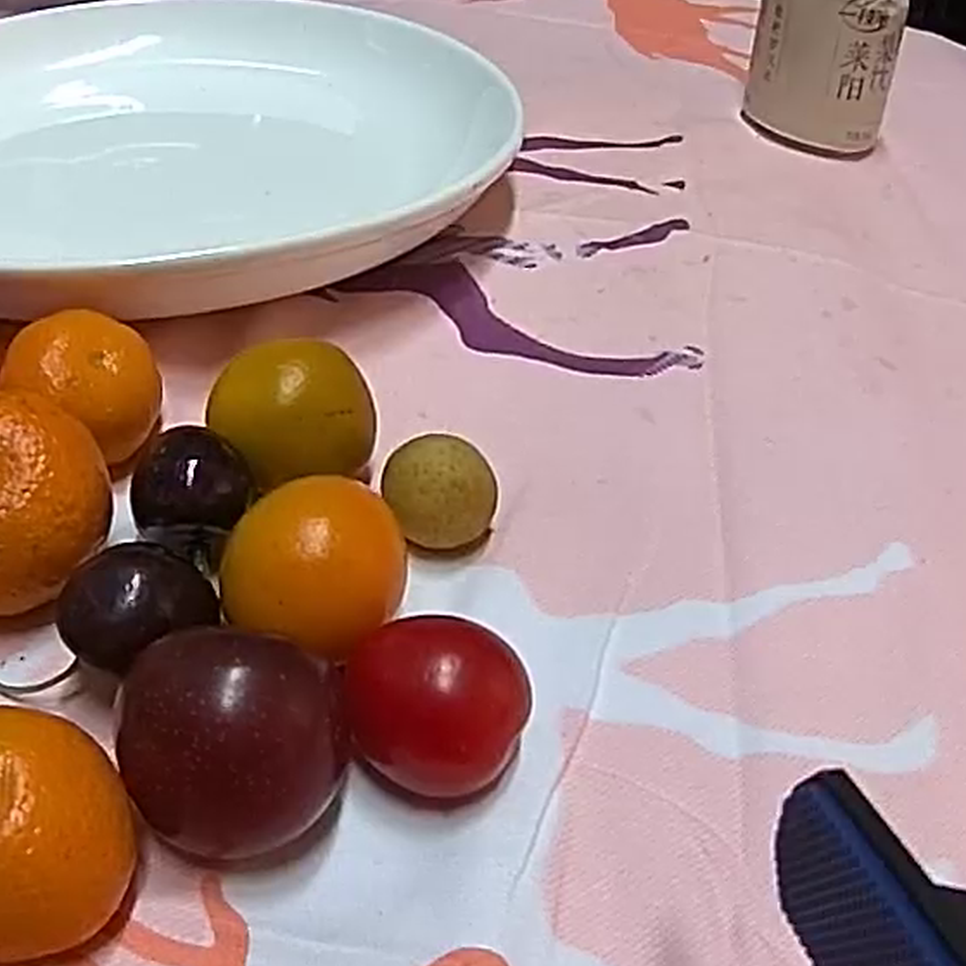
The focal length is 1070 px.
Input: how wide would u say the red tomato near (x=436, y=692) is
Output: 3.2 centimetres.
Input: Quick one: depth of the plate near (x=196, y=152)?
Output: 36.9 centimetres.
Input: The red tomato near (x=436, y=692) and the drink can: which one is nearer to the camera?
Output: The red tomato.
